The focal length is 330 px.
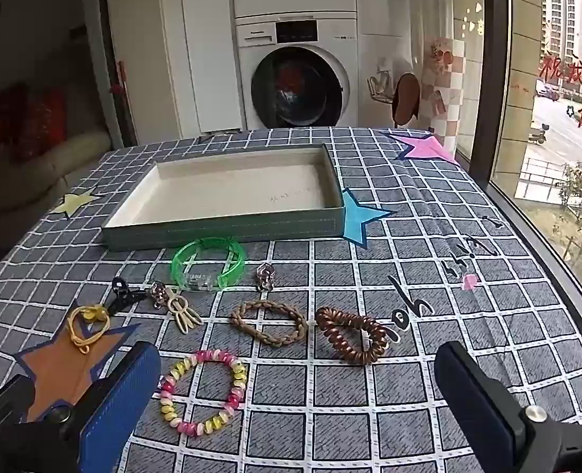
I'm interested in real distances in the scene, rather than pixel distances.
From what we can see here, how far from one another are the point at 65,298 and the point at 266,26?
149.6 cm

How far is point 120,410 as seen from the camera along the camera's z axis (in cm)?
7.2

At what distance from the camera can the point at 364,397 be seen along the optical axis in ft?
0.66

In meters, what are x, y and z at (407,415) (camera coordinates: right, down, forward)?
(0.079, 0.120, 0.186)

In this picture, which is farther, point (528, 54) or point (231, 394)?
point (528, 54)

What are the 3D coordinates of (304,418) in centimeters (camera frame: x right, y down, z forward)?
(0.9, 12.1, 19.2)

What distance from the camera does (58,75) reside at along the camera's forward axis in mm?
1444

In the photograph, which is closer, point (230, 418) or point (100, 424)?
point (100, 424)

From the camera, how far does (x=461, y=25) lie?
116.8 cm

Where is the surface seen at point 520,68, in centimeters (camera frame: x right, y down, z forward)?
(88.2, -66.8, 90.2)

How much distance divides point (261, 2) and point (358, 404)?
1.64 metres

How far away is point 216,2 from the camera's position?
126.5 cm

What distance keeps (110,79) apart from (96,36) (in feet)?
0.78

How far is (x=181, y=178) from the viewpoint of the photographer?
0.52 m

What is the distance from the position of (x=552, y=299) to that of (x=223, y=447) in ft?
1.06

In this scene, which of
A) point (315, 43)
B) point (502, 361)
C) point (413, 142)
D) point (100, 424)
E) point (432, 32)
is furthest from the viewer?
point (315, 43)

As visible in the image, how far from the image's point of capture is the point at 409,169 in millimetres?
490

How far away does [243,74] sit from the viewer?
1.48 metres

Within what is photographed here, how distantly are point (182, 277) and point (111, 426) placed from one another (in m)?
0.25

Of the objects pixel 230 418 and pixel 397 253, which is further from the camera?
pixel 397 253

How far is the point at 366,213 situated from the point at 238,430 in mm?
288

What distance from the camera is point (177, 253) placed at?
12.97 inches

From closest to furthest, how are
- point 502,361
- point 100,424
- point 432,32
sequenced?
1. point 100,424
2. point 502,361
3. point 432,32
